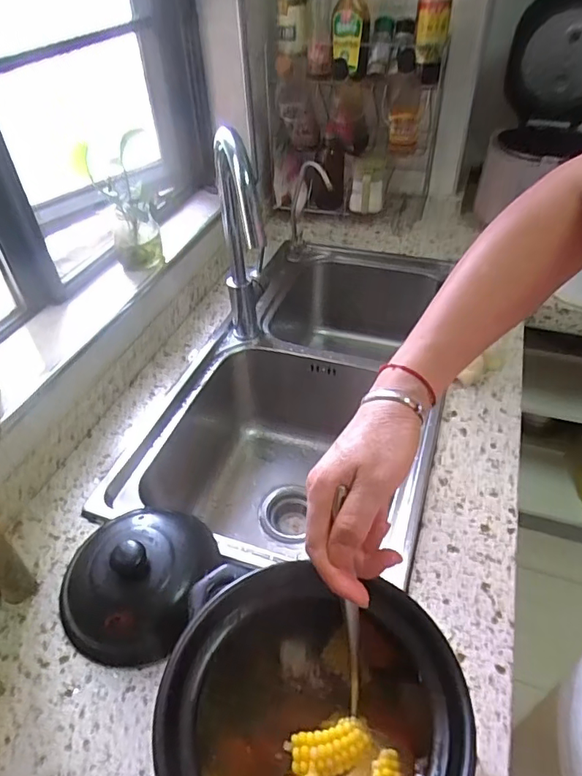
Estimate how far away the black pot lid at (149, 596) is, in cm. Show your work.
Edges: (68, 565), (218, 565)
Actual size ≈ 16.1 cm
Size in the image = 218 − 68 = 150 px
Focal length ≈ 510 px
Depth = focal length × actual size ÷ size in the image = 510 × 16.1 ÷ 150 = 54.7 cm
